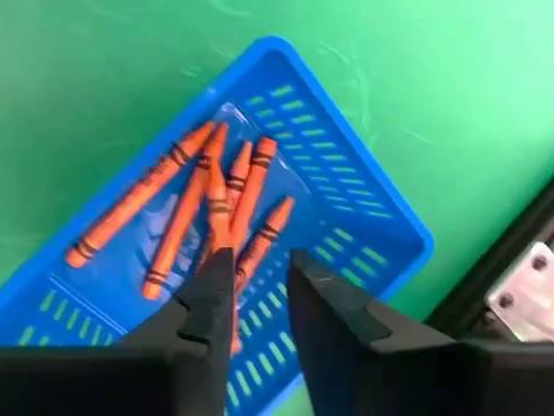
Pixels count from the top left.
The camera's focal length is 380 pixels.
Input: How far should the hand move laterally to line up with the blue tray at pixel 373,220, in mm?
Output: Should be 53 mm right.
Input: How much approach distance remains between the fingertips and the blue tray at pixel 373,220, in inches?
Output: 2.4 in from the fingertips.
